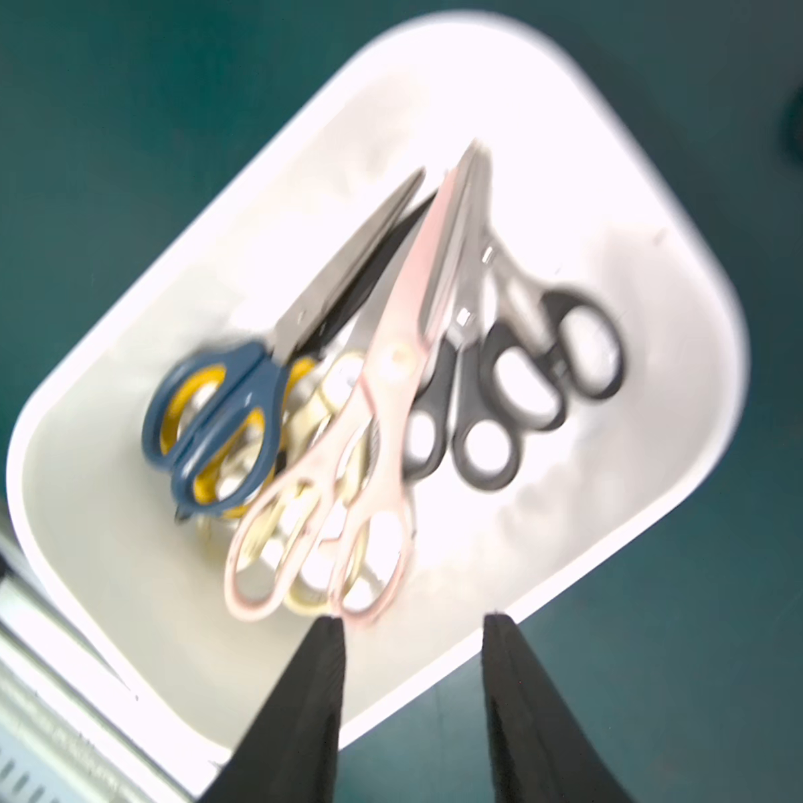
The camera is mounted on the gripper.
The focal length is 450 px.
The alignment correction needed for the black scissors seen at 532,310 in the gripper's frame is 5.6 cm to the right and 3.2 cm up.
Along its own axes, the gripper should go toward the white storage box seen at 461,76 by 2.1 cm to the right and 11.2 cm up.
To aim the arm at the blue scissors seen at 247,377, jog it 6.8 cm to the left and 0.7 cm up.
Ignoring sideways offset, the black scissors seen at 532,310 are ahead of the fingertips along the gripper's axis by 13.0 cm.
